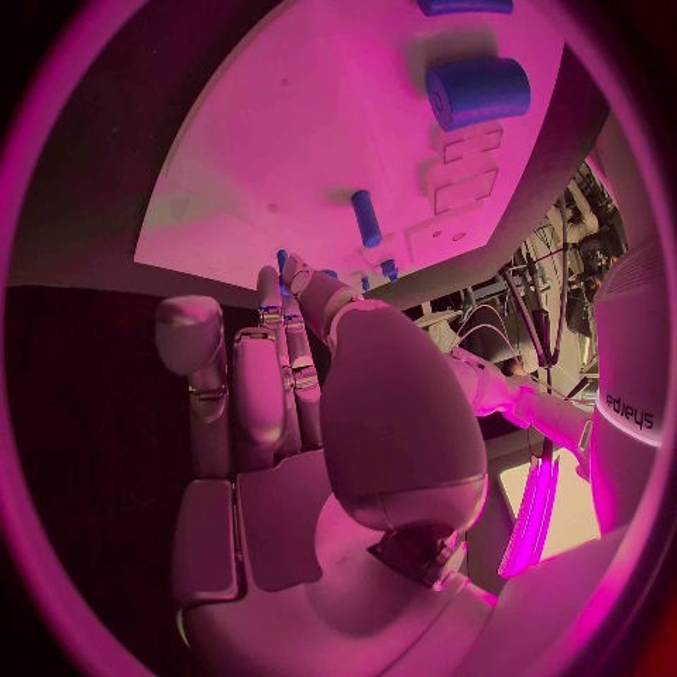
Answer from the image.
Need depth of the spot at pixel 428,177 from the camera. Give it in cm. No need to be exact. Around 14 centimetres
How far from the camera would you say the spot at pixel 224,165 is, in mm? Around 98 millimetres
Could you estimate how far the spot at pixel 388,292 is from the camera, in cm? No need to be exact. Around 47 centimetres
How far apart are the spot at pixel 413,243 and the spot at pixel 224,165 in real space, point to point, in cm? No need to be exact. Around 24 centimetres
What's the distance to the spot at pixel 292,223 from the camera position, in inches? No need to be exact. Around 7 inches
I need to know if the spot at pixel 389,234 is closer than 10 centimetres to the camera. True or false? False
